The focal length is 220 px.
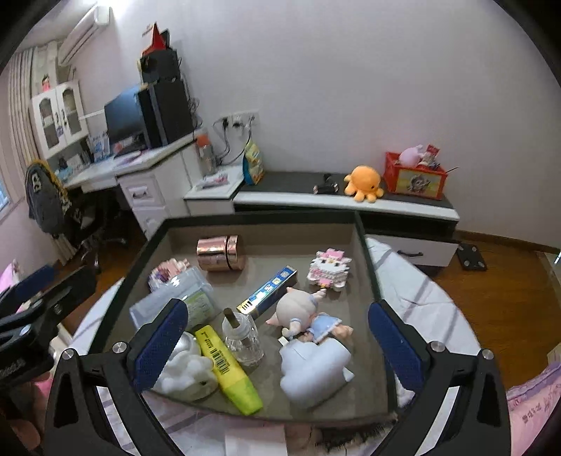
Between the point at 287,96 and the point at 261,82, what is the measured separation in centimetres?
16.8

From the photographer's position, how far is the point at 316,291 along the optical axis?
0.244 meters

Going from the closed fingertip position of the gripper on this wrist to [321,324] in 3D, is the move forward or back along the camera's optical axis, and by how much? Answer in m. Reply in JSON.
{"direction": "forward", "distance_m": 0.049}

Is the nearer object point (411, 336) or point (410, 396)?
point (411, 336)

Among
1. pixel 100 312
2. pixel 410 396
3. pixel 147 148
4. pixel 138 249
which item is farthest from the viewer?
pixel 138 249

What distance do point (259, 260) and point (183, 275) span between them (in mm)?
114

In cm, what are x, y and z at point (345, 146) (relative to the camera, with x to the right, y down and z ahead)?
(38.9, -53.3, 110.2)

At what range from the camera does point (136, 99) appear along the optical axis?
0.792 metres

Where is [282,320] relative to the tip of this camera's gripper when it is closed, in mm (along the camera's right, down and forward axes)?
(4, 36, 58)

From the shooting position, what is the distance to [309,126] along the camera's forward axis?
1.079m

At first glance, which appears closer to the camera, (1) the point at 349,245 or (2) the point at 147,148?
(1) the point at 349,245

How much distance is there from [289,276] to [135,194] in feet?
3.590

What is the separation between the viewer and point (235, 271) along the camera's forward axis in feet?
0.913

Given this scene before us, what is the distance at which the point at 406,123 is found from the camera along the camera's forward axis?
90.5 centimetres

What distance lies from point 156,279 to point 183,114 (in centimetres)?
117.3

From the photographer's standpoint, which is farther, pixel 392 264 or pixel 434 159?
pixel 434 159

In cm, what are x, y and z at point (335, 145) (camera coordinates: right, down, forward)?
(33.3, -54.1, 111.1)

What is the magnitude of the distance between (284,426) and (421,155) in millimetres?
1176

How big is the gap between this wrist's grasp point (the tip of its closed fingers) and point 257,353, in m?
0.087

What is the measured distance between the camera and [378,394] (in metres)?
0.126

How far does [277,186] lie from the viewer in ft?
3.701

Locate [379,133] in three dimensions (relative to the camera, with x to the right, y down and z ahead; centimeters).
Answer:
(57.2, -59.4, 99.6)

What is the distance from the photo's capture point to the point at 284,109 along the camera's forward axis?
3.428 feet

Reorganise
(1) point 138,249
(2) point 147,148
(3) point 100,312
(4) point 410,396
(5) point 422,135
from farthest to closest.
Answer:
(1) point 138,249 → (2) point 147,148 → (5) point 422,135 → (3) point 100,312 → (4) point 410,396

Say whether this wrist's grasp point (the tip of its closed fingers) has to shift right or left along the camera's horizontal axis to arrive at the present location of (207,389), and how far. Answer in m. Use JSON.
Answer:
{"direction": "left", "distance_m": 0.061}

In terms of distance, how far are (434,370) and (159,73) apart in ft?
4.432

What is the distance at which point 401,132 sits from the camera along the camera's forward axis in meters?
0.948
